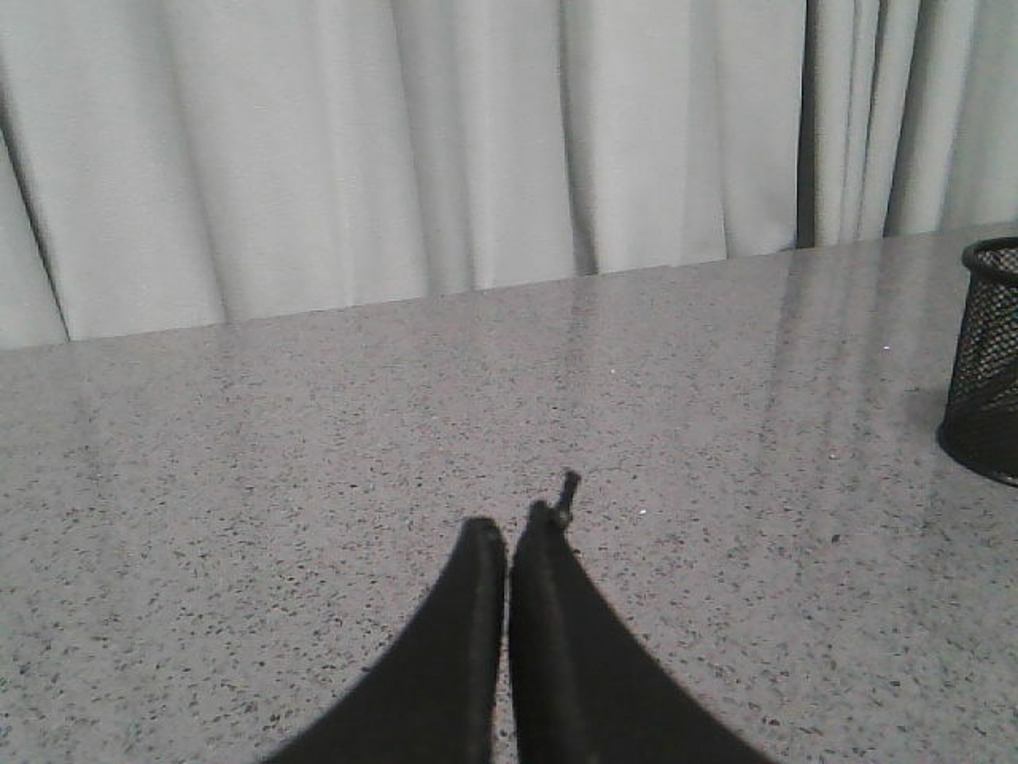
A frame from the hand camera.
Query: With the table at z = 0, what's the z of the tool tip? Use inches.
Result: approximately 4.9 inches
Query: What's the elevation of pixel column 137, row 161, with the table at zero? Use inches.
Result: approximately 4.8 inches
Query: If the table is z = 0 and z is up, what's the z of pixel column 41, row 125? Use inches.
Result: approximately 5.8 inches
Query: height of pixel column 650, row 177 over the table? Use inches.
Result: approximately 3.2 inches
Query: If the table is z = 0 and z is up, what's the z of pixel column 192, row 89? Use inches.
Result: approximately 6.4 inches
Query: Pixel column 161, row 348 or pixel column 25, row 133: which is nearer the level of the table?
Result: pixel column 161, row 348
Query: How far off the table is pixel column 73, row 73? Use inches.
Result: approximately 7.0 inches
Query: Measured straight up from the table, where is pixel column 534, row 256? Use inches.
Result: approximately 1.0 inches
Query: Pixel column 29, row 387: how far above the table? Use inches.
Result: approximately 0.0 inches
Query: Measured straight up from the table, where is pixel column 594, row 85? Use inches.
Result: approximately 6.1 inches
